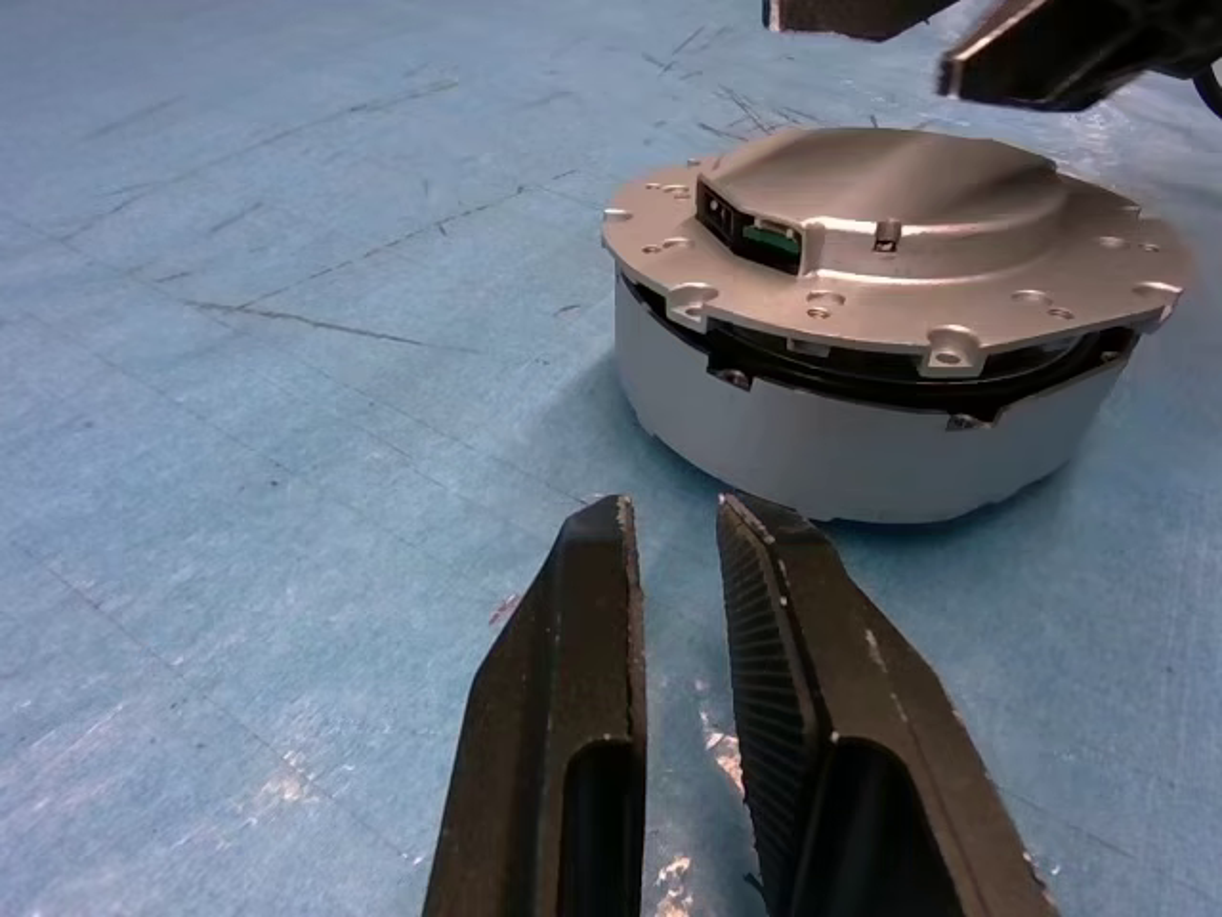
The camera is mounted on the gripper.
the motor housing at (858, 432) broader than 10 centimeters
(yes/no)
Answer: No
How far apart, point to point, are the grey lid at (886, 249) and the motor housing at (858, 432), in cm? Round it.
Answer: 3 centimeters
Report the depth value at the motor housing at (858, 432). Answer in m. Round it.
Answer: 0.11 meters
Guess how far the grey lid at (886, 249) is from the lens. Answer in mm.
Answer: 114 millimeters
